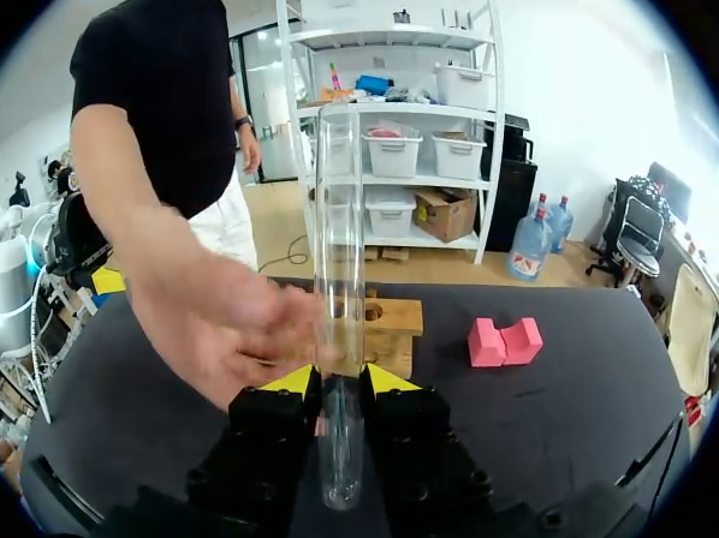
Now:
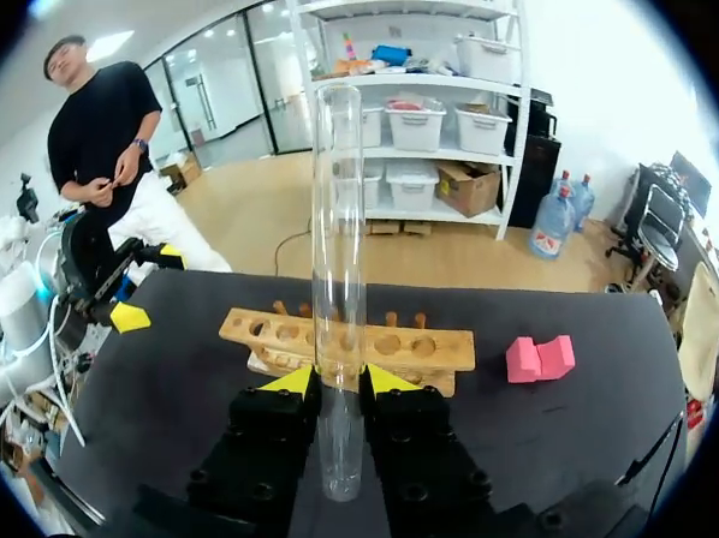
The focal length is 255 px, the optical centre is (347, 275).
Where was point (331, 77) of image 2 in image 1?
[315, 105]
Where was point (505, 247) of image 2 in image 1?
[483, 271]
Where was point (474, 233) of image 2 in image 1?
[452, 258]
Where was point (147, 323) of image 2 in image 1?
[125, 286]
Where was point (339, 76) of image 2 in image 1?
[323, 104]
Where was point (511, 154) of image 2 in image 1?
[487, 178]
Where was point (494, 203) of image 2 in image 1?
[471, 228]
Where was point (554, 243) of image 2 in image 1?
[532, 264]
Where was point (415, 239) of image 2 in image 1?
[393, 265]
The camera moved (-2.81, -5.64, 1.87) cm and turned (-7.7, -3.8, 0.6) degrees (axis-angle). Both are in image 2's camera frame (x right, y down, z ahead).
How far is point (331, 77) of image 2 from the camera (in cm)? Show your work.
In image 1: (315, 105)
Lens distortion: too large to triangulate
Estimated depth ≈ 101.1 cm
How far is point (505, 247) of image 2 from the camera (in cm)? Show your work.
In image 1: (483, 271)
Lens distortion: too large to triangulate
Estimated depth ≈ 142.1 cm
